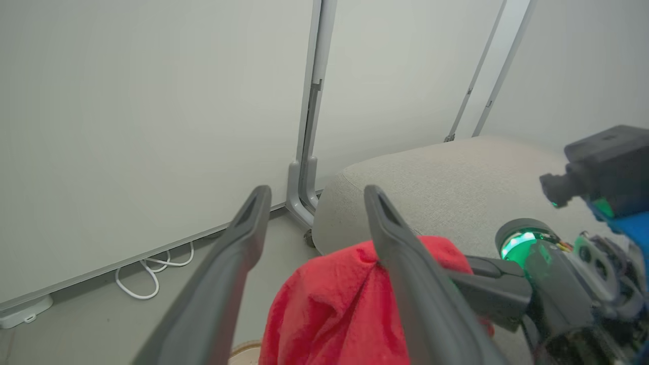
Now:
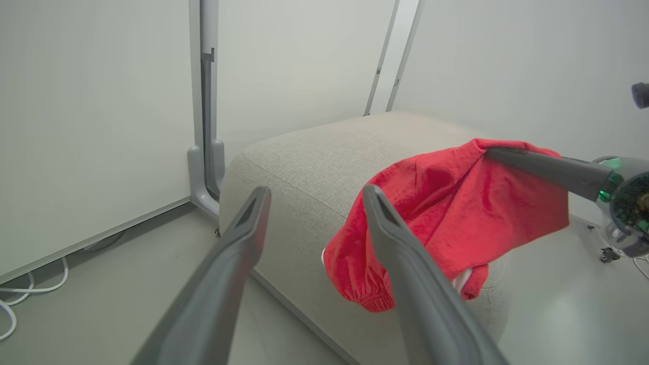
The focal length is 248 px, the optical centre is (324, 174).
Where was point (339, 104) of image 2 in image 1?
[424, 125]
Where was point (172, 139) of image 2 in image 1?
[280, 154]
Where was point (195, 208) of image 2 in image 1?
[287, 212]
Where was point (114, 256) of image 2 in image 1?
hidden
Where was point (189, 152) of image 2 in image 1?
[291, 166]
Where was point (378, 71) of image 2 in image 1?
[469, 91]
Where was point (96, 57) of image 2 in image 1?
[239, 90]
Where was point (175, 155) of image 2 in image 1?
[280, 167]
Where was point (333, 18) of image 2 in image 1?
[428, 44]
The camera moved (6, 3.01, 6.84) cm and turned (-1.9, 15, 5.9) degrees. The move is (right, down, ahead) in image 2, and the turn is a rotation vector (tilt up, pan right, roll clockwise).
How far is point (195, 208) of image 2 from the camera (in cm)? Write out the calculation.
In image 1: (287, 212)
Lens distortion: small
Corrected for the turn = (287, 212) rotated by (1.9, -15, -5.9) degrees = (221, 214)
Disparity in x = 221 - 195 = 26 px
Pixels from centre = 221 - 324 = -103 px
Depth = (focal length · move right - pixels from centre · move ahead) / disparity = (248 · 6 - (-103) · 6.84) / 26 = (1488 - (-704.52)) / 26 = 2192.52 / 26 = 84.3 cm
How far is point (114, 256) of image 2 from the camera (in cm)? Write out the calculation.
In image 1: hidden, so can't triangulate
Depth by eye ≈ 61.7 cm
